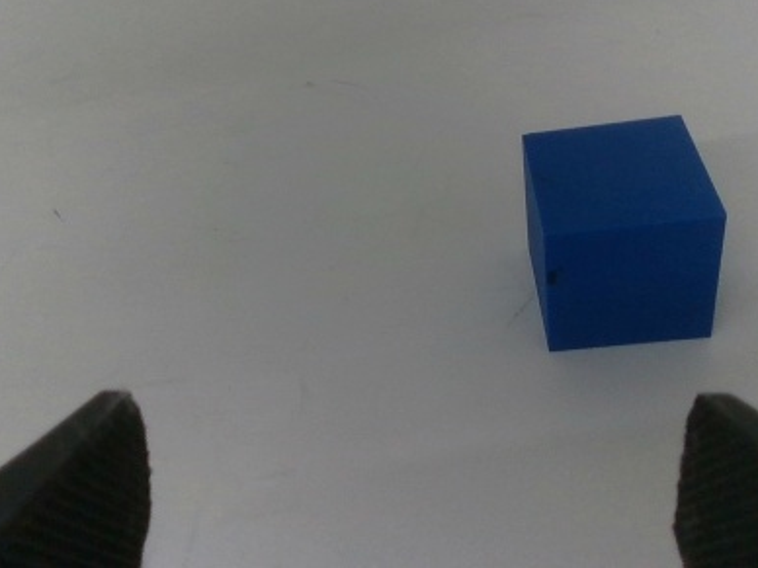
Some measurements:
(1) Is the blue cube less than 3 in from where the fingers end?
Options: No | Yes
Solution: No
